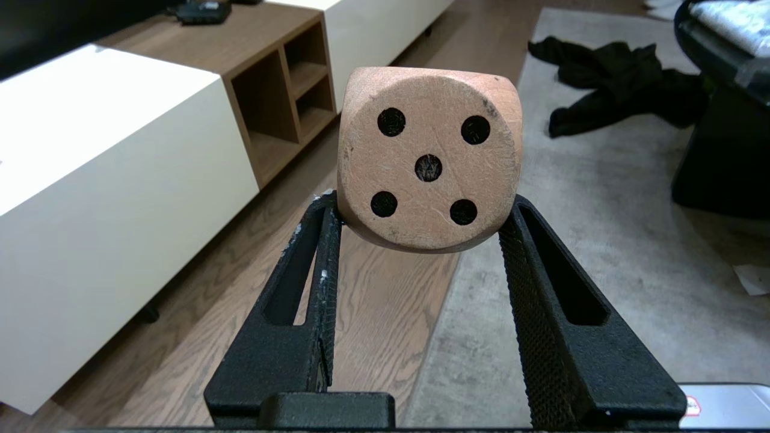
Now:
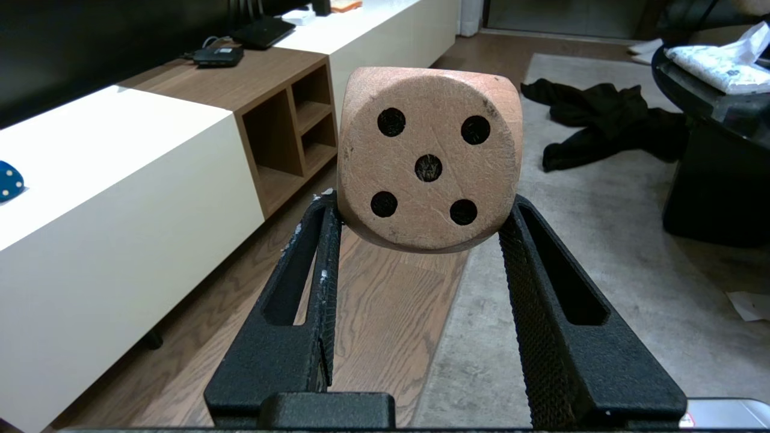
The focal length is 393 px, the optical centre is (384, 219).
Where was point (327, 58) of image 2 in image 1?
[322, 14]
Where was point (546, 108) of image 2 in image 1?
[554, 69]
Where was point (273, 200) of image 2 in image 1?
[268, 169]
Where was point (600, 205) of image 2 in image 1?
[607, 174]
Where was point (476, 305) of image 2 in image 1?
[477, 278]
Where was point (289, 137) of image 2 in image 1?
[282, 101]
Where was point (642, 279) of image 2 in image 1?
[647, 252]
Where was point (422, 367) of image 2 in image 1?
[422, 341]
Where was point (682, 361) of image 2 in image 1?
[684, 335]
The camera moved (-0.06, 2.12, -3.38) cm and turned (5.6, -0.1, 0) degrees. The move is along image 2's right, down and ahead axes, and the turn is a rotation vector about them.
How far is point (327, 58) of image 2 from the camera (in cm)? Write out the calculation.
Match in image 1: (322, 14)
Lens distortion: small
With the camera's turn undone = (322, 14) rotated by (-5.6, 0.1, 0) degrees = (325, 61)
Disparity in y = 61 - 58 = 3 px, too small to triangulate
Depth ≈ 104.9 cm
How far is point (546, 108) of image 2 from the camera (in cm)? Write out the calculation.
Match in image 1: (554, 69)
Lens distortion: small
With the camera's turn undone = (554, 69) rotated by (-5.6, 0.1, 0) degrees = (549, 111)
Disparity in x = 549 - 546 = 3 px, too small to triangulate
Depth ≈ 163.2 cm
